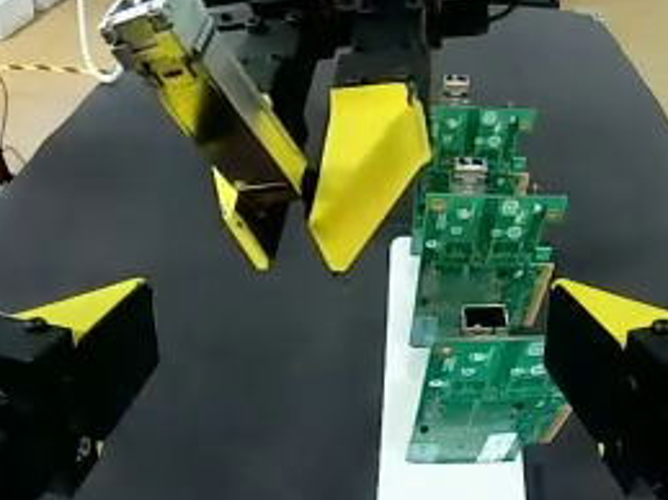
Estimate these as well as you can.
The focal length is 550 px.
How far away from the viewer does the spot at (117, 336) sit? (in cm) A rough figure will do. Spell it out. Ten centimetres.
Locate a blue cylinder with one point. Blue cylinder not visible.
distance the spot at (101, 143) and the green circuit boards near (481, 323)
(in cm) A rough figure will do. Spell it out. Forty-six centimetres.
